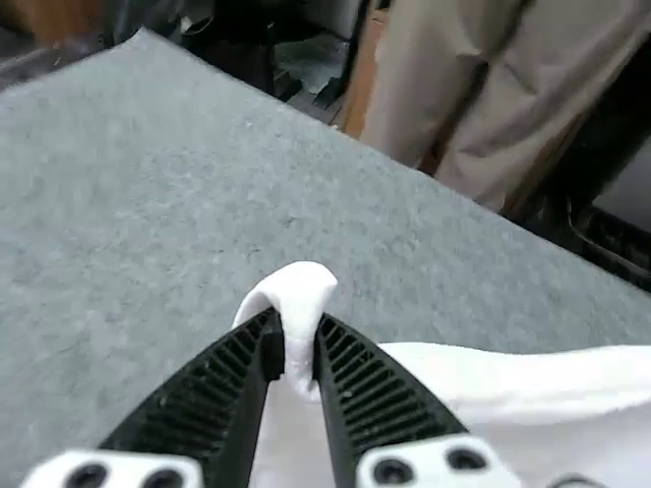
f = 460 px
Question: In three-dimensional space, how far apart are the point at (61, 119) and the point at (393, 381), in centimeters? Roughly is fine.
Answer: Approx. 47 cm.

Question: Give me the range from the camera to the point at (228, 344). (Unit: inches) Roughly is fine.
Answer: Approx. 5 in.

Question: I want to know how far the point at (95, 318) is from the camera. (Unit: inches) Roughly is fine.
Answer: Approx. 13 in.

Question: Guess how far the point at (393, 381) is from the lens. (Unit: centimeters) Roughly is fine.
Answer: Approx. 10 cm.

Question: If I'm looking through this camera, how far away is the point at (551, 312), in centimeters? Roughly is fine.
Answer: Approx. 38 cm.

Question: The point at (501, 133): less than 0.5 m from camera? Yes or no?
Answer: No.

